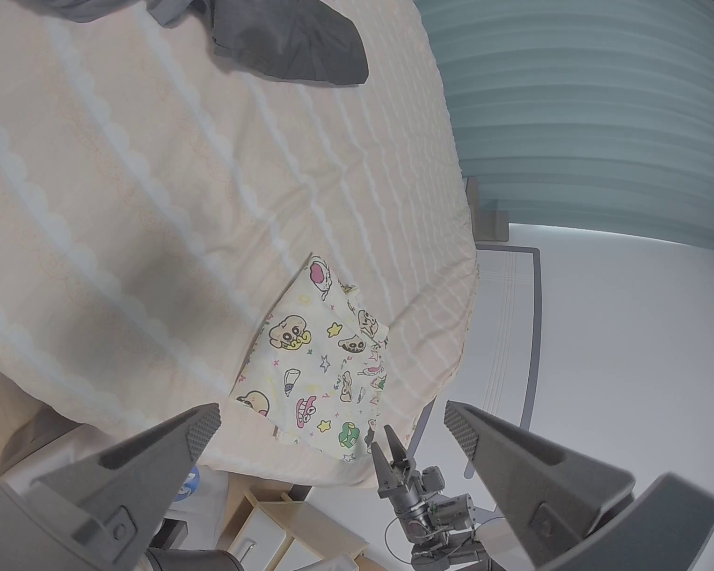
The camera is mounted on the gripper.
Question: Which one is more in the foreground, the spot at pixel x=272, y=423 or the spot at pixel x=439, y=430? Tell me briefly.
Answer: The spot at pixel x=272, y=423, I think.

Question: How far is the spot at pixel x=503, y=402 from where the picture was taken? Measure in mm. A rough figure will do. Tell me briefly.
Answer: 904 millimeters or so.

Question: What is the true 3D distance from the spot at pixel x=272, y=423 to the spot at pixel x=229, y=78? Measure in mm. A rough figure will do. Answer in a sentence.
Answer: That's roughly 406 millimeters.

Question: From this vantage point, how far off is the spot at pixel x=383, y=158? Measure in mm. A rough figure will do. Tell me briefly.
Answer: Looks like 454 millimeters.

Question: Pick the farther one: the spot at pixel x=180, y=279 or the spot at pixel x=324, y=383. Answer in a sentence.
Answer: The spot at pixel x=324, y=383 is the farther one.

